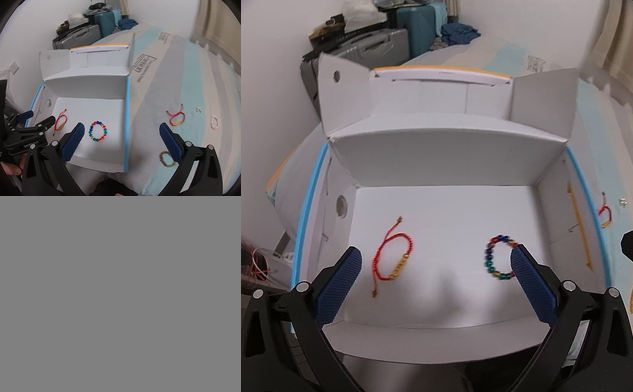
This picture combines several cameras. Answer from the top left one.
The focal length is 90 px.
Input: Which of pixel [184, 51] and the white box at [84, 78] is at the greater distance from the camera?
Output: Probably pixel [184, 51].
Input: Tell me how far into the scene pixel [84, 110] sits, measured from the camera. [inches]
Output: Pixel [84, 110] sits about 12.7 inches away.
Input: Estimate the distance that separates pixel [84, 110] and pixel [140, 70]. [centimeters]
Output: roughly 31.8 centimeters
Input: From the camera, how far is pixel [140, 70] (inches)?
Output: It's about 17.3 inches away.
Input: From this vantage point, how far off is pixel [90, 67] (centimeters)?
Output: I'd estimate 45.9 centimeters.
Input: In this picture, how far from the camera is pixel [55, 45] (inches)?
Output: Its depth is about 21.3 inches.
